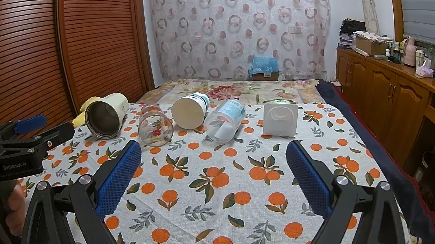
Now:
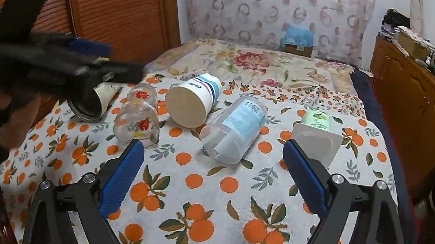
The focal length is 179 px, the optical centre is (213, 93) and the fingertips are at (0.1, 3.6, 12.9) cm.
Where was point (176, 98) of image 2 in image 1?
[181, 107]
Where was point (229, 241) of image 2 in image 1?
[242, 182]
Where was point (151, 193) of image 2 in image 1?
[176, 169]
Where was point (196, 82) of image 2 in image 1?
[193, 96]
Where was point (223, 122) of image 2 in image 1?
[218, 111]
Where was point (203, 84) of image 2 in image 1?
[198, 96]
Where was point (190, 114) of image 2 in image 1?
[192, 117]
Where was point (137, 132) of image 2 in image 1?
[152, 138]
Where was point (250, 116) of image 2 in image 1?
[234, 108]
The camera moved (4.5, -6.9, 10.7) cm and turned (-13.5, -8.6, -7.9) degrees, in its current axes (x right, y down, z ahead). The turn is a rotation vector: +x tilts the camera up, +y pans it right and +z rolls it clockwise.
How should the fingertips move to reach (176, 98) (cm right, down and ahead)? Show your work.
In image 1: (181, 107)
Lens distortion: small
Without the rotation = (181, 107) rotated by (13.5, 8.6, 7.9) degrees = (209, 62)
Shift in y = 62 − 98 = -36 px
Pixels from centre = 62 − 93 = -31 px
Depth = (focal length × move down − pixels from centre × move ahead) ÷ shift = (179 × (-6.9) − (-31) × 10.7) ÷ (-36) = (-1235.1 − (-331.7)) ÷ (-36) = -903.4 ÷ (-36) = 25.1 cm
Right of the camera = (x − centre x) × depth ÷ focal length = (176 − 213) × 25.1 ÷ 179 = -5.2 cm
Down from the camera = (y − centre y) × depth ÷ focal length = (98 − 93) × 25.1 ÷ 179 = 0.7 cm
From the fingertips = (right, down, depth) − fingertips = (-5.2, 0.7, 25.1) − (0.1, 3.6, 12.9) = (-5.3, -2.9, 12.2) cm
Between the fingers? no
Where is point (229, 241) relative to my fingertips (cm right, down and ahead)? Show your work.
In image 1: (242, 182)
Lens distortion: too large to triangulate
Estimated depth ≈ 12.8 cm
Right of the camera ≈ 1.6 cm
Down from the camera ≈ 14.4 cm
From the fingertips = (right, down, depth) − fingertips = (1.6, 14.4, 12.8) − (0.1, 3.6, 12.9) = (1.5, 10.8, -0.1) cm
Between the fingers? no
